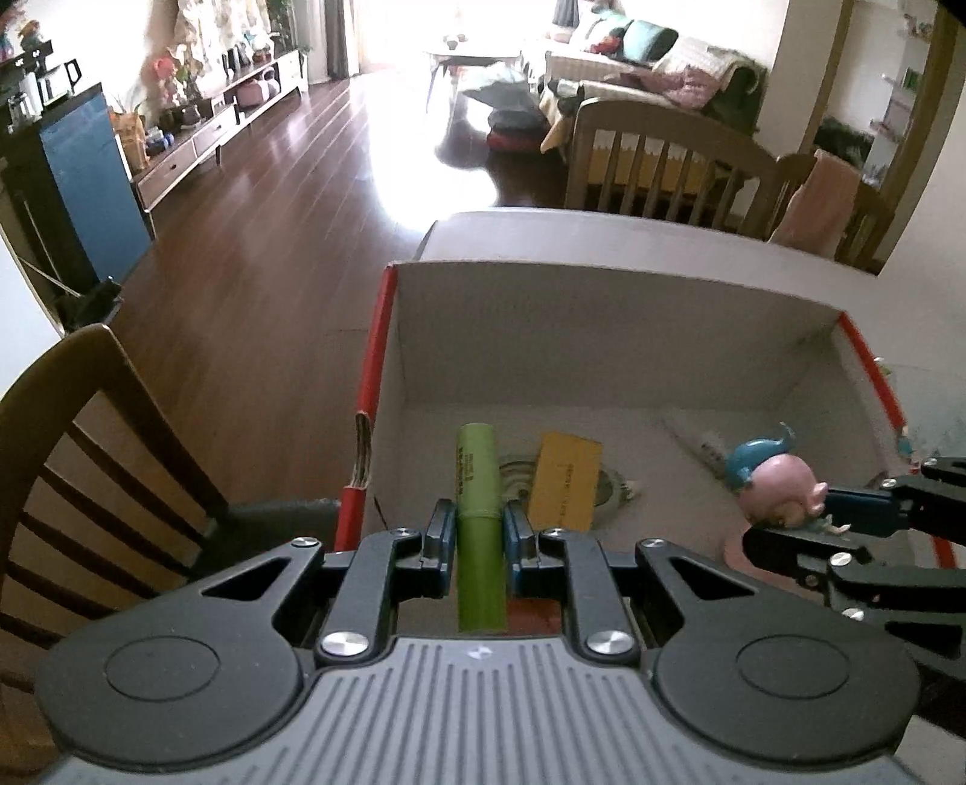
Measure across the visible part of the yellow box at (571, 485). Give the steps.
Physical size ≈ 3.1 cm
Endpoints: (533, 478), (597, 490)
Size in pixels = √((597 − 533)² + (490 − 478)²) = 65 px
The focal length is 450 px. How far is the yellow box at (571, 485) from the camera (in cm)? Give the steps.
Distance from the camera = focal length × physical size ÷ size in pixels = 450 × 3.1 ÷ 65 = 21.5 cm
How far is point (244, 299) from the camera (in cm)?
148.9
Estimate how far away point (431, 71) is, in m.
2.435
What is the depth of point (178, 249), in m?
1.678
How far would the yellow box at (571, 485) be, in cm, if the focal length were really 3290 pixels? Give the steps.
Distance from the camera = focal length × physical size ÷ size in pixels = 3290 × 3.1 ÷ 65 = 156.9 cm
